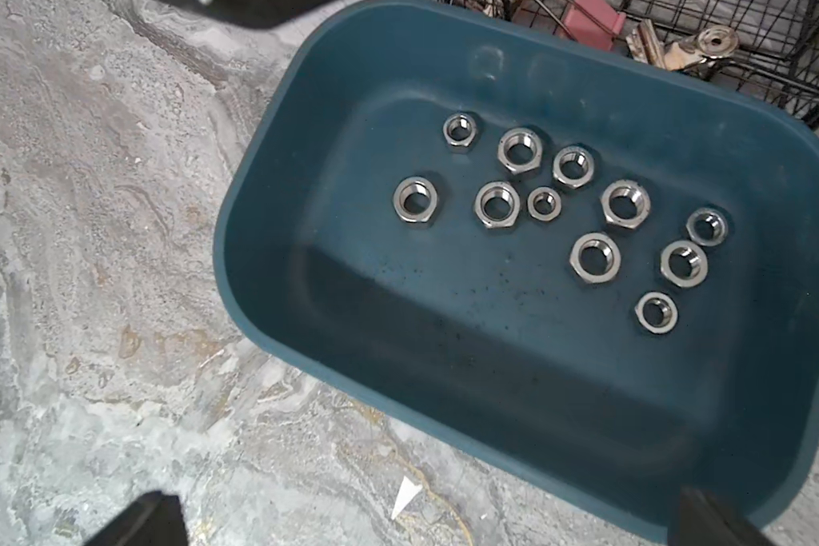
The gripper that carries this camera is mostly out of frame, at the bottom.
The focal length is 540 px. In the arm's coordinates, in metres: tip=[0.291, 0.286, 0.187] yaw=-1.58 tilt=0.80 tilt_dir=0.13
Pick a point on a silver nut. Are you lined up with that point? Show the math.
Silver nut: pixel (625, 197)
Spot straight below the gripper: (477, 464)
Gap right in the image ≈ 0.075 m
Gap up in the image ≈ 0.118 m
Image right, in the arm's axes = (cos(yaw), sin(yaw)) = (cos(-1.58), sin(-1.58)) = (-0.009, -1.000)
Image up, in the arm's axes = (-sin(yaw), cos(yaw)) = (1.000, -0.009)
Move = gap right × image right + gap up × image up = 0.075 × (-0.009, -1.000) + 0.118 × (1.000, -0.009) = (0.117, -0.076) m
Target = tip + move = (0.291, 0.286) + (0.117, -0.076) = (0.408, 0.210) m
Length of the move = √(0.117² + (-0.076)²) = 0.140 m
Lined up (within 0.02 m)? 0.140 ≥ 0.02, so no
